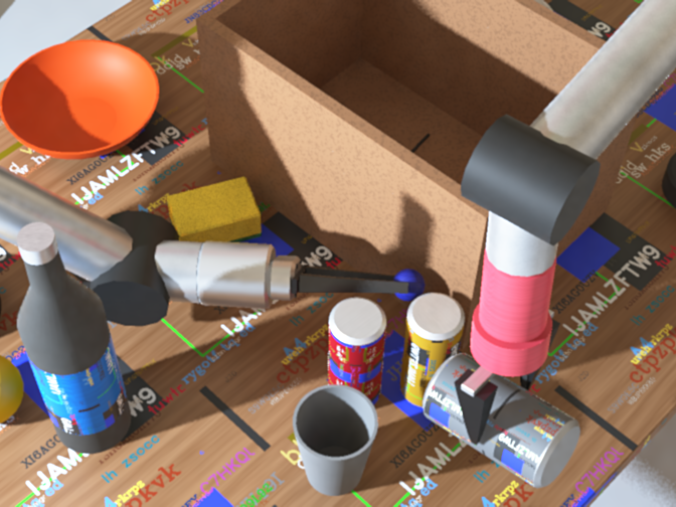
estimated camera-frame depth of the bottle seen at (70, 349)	3 feet
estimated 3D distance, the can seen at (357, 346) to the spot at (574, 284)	1 foot
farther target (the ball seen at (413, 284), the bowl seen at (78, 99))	the bowl
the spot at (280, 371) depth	4 feet
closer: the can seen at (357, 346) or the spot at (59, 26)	the can seen at (357, 346)
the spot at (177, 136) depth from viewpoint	5 feet
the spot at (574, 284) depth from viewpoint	4 feet
